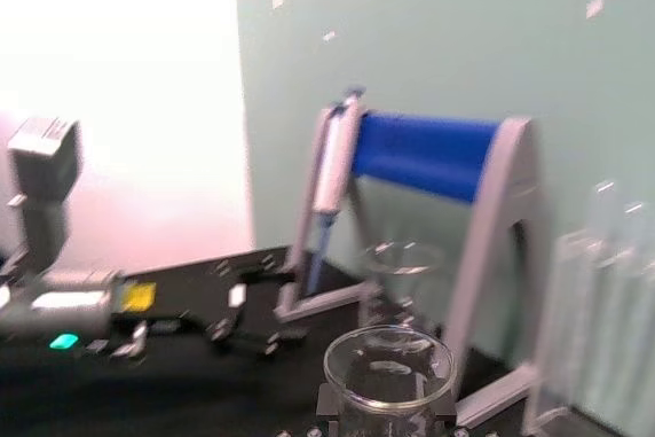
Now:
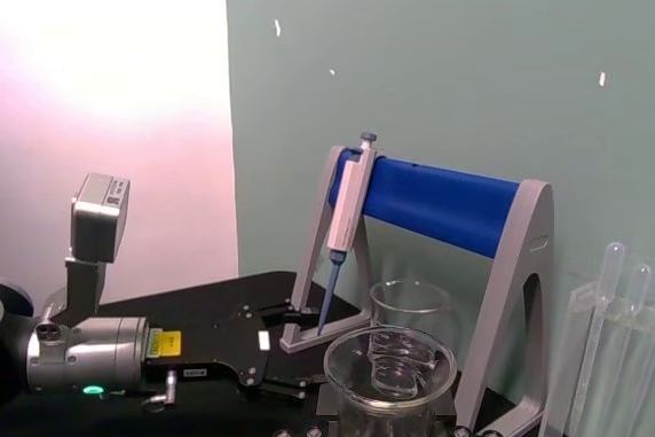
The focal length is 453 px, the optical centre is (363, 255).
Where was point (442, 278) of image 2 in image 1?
[440, 241]
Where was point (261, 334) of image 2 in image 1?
[234, 290]
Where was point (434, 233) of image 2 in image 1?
[418, 185]
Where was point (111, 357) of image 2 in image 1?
[76, 305]
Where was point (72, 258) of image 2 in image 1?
[19, 197]
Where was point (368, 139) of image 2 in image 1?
[354, 92]
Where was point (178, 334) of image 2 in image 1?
[152, 286]
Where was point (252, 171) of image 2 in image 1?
[261, 148]
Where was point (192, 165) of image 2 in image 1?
[203, 144]
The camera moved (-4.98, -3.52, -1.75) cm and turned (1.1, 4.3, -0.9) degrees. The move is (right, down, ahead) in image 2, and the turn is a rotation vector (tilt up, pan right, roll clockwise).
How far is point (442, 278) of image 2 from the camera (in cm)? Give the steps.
In image 1: (440, 241)
Lens distortion: small
Without the rotation = (440, 241) rotated by (-1.1, -4.3, 0.9) degrees = (406, 251)
Shift in x = 406 - 442 = -36 px
Pixels from centre = 406 - 363 = 43 px
Depth = (focal length * move right - pixels from centre * move ahead) / shift = (453 * (-4.98) - 43 * (-1.75)) / (-36) = (-2255.94 - (-75.25)) / (-36) = -2180.69 / (-36) = 60.6 cm
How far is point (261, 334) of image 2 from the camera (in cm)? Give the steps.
In image 1: (234, 290)
Lens distortion: small
Without the rotation = (234, 290) rotated by (-1.1, -4.3, 0.9) degrees = (195, 297)
Shift in x = 195 - 261 = -66 px
Pixels from centre = 195 - 363 = -168 px
Depth = (focal length * move right - pixels from centre * move ahead) / shift = (453 * (-4.98) - (-168) * (-1.75)) / (-66) = (-2255.94 - 294) / (-66) = -2549.94 / (-66) = 38.6 cm
